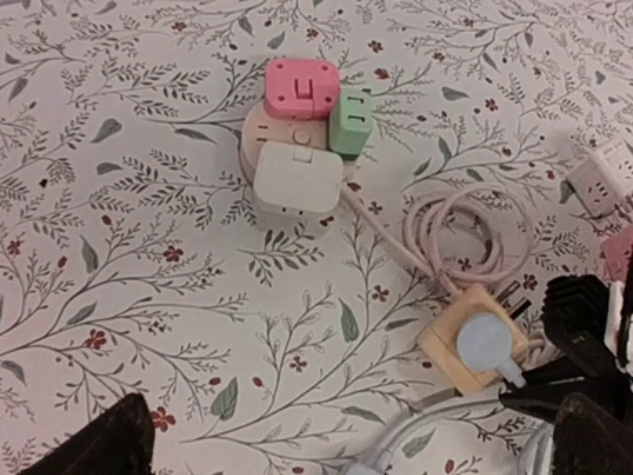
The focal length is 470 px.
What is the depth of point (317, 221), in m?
0.388
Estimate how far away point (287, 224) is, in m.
0.381
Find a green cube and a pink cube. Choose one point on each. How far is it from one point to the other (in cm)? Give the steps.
Green cube: pixel (352, 111), depth ≈ 37.7 cm
Pink cube: pixel (304, 89), depth ≈ 38.9 cm
Gap across the image ≈ 4.6 cm
Depth gap = 38.9 − 37.7 = 1.2 cm
Total distance = √(gap across the image² + depth gap²) = √(4.6² + 1.2²) = 4.8 cm
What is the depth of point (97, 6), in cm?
44.4
